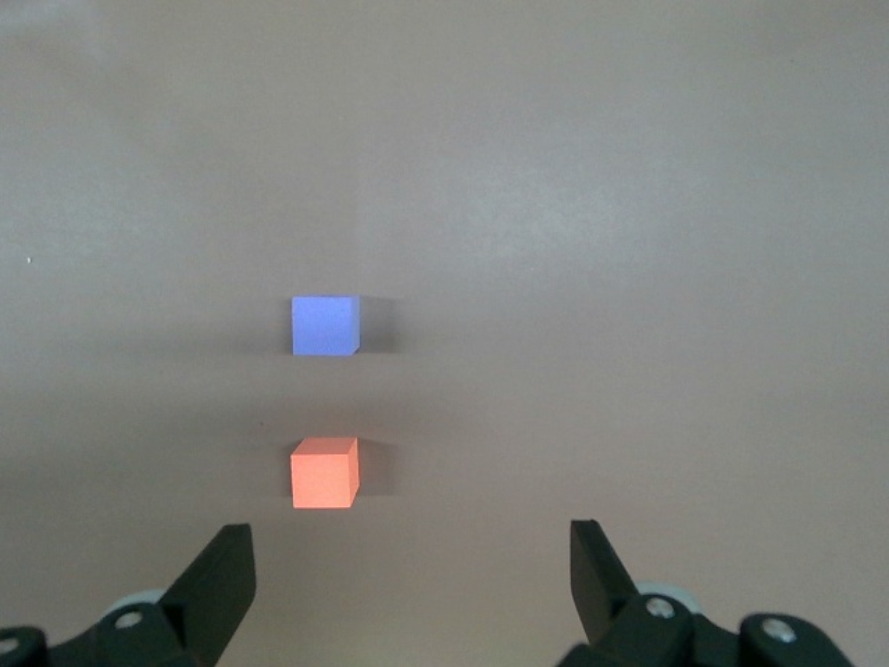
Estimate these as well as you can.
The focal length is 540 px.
Query: So in this frame, is the orange block near (325,480) off to the left or the right of the gripper?
Result: Left
Query: gripper needs to line up with the blue block near (325,320) — move left or right?
Result: Left
Query: up or down in the image to move the gripper toward the blue block near (325,320)?
Result: Up
Query: Say whether the orange block near (325,480) appears up or down from the blue block near (325,320) in the image.
Result: Down
